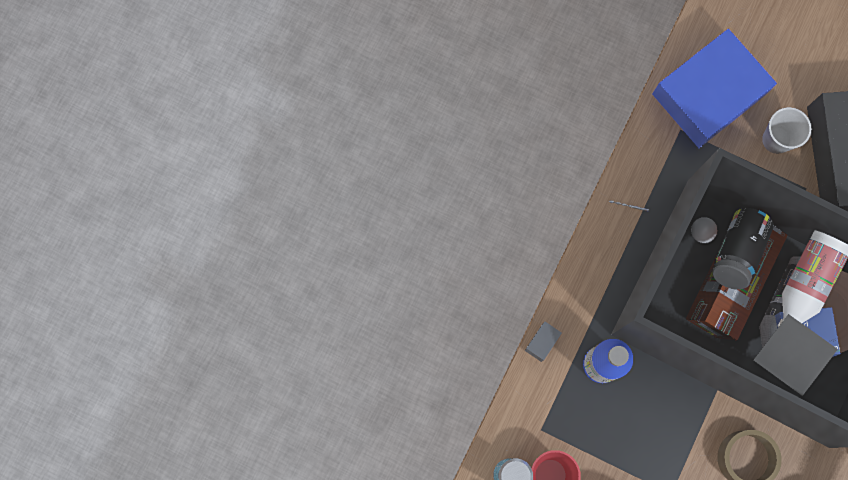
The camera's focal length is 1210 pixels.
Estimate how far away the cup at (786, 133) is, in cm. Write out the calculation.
Real size ≈ 8.0 cm
Edge pixels: (777, 153), (799, 110)
Apparent size = √((799 − 777)² + (153 − 110)²) = 48 px
Distance = focal length × real size ÷ apparent size = 1210 × 8.0 ÷ 48 = 201.7 cm
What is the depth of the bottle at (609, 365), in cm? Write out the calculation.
Real size ≈ 5.8 cm
Edge pixels: (599, 344), (616, 378)
Apparent size = √((616 − 599)² + (378 − 344)²) = 38 px
Distance = focal length × real size ÷ apparent size = 1210 × 5.8 ÷ 38 = 184.7 cm
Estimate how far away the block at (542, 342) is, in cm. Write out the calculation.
Real size ≈ 5.7 cm
Edge pixels: (533, 356), (552, 327)
Apparent size = √((552 − 533)² + (356 − 327)²) = 35 px
Distance = focal length × real size ÷ apparent size = 1210 × 5.7 ÷ 35 = 197.1 cm
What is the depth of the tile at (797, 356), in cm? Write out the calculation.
Real size ≈ 8.9 cm
Edge pixels: (771, 337), (819, 372)
Apparent size = √((819 − 771)² + (372 − 337)²) = 59 px
Distance = focal length × real size ÷ apparent size = 1210 × 8.9 ÷ 59 = 182.5 cm
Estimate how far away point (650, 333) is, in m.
1.84
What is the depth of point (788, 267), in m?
1.98
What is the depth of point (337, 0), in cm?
298.9
